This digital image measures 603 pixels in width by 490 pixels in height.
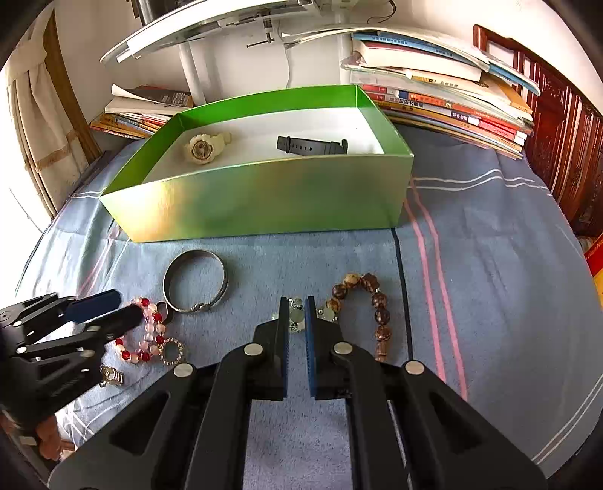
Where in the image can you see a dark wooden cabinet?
(565, 151)

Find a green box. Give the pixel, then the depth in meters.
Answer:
(264, 196), 0.165 meters

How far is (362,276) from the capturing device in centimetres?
16.4

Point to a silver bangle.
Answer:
(196,281)

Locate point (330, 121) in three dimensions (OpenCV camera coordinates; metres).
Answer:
(0.046, -0.179, 0.301)

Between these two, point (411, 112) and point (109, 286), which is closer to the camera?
point (109, 286)

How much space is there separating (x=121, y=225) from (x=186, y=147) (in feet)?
0.473

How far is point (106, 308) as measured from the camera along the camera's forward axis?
14.3cm

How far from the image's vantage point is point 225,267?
0.186 m

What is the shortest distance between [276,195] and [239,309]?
3.47 inches

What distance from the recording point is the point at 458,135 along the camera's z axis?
10.58 inches

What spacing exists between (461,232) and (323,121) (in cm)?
23.9

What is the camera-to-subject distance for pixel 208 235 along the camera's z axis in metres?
0.204

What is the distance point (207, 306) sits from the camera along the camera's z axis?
0.163m

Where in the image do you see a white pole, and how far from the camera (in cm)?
[189,68], 36.9 cm

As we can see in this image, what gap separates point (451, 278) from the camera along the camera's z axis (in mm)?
152

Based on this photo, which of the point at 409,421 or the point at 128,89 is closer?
the point at 409,421

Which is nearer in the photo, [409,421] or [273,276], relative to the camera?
[409,421]

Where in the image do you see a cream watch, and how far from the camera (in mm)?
(202,148), 280 mm

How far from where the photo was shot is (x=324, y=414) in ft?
0.364

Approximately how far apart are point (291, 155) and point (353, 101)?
12.6 cm

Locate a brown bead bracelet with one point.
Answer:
(371, 305)

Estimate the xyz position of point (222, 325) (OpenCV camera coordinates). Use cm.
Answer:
(-5.5, 5.9, 15.5)
